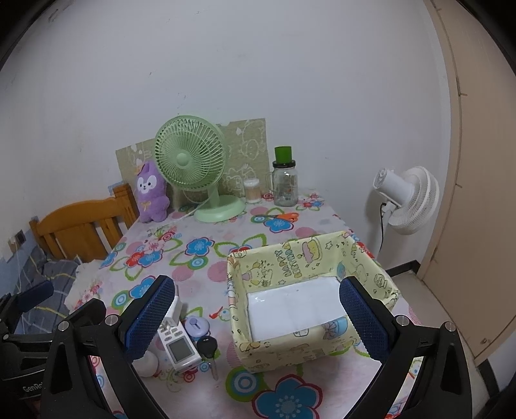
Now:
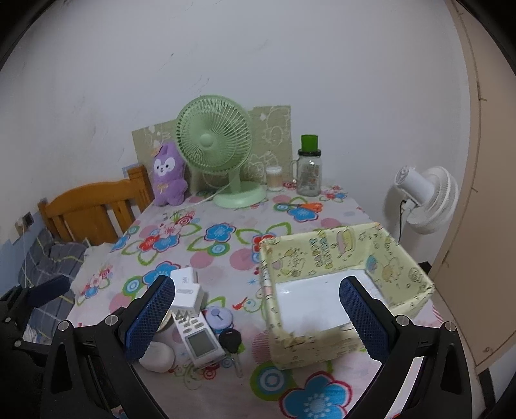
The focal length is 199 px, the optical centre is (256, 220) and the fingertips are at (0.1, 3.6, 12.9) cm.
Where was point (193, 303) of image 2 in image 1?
[171, 314]
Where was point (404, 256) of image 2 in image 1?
[369, 262]
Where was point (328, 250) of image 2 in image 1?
[294, 261]
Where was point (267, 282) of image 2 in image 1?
[231, 293]
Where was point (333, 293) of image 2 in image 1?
[305, 300]
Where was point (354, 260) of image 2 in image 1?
[324, 268]
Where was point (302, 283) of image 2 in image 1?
[273, 292]
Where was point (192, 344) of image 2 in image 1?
[172, 351]
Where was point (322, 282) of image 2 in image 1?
[293, 290]
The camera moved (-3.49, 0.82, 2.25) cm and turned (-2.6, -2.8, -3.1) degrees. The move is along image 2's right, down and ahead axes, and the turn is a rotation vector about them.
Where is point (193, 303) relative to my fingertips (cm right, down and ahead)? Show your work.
In image 1: (171, 314)
Lens distortion: too large to triangulate
Estimated depth ~ 24.5 cm
Right of the camera ~ -8.6 cm
Down from the camera ~ 11.4 cm
Offset = (right, down, depth) - fingertips = (-8.6, 11.4, 24.5) - (0.1, 3.6, 12.9) = (-8.7, 7.8, 11.6) cm
Between the fingers? no
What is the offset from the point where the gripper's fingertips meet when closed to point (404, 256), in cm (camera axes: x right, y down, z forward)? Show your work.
In image 1: (369, 262)
Lens distortion: too large to triangulate
Estimated depth ~ 20.9 cm
Right of the camera ~ 19.8 cm
Down from the camera ~ 4.8 cm
Offset = (right, down, depth) - fingertips = (19.8, 4.8, 20.9) - (0.1, 3.6, 12.9) = (19.7, 1.2, 8.0) cm
Between the fingers? no
